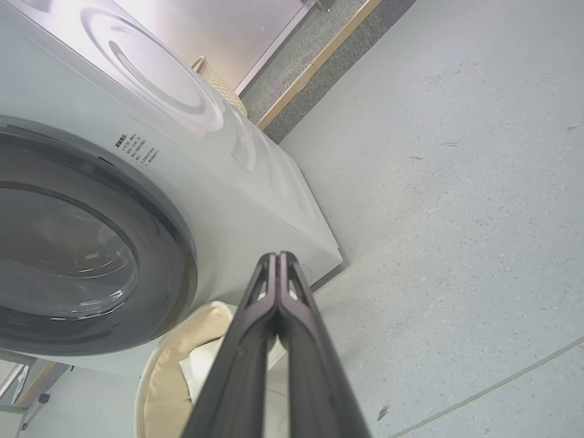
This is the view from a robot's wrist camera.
(1) I'm checking: the spot at pixel (243, 203) further than 30 inches from the camera? Write 1 for yes and 0 for no.
Solution: 0
(2) How far off is the spot at pixel (115, 120) from whoever took this picture in inches? Roughly is fine. Digits only.
Solution: 14
(3) which of the spot at pixel (337, 62) and the spot at pixel (435, 99) does the camera see from farther away
Solution: spot at pixel (337, 62)
(4) Looking at this photo, what's the depth of the spot at pixel (382, 252) in inches? Roughly is fine. Digits only.
Solution: 24
